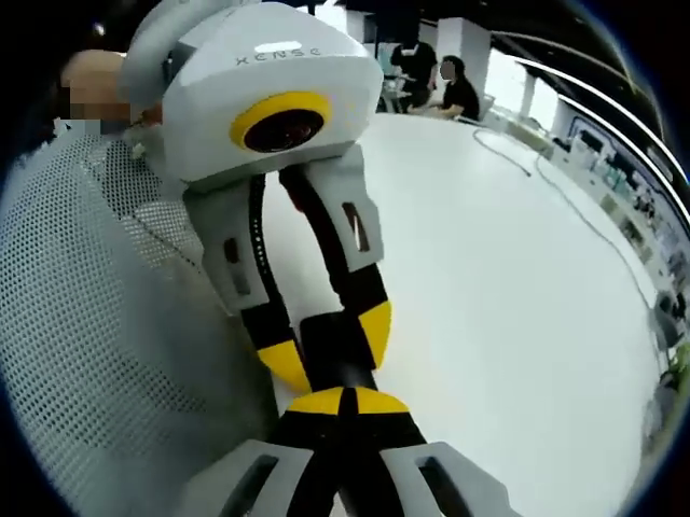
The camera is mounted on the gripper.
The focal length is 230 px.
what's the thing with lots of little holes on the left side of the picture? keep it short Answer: a white mesh surface
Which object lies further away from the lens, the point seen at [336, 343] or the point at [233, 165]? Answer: The point seen at [336, 343]
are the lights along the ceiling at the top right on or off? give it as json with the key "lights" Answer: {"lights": "on"}
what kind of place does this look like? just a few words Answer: an indoor office or lab
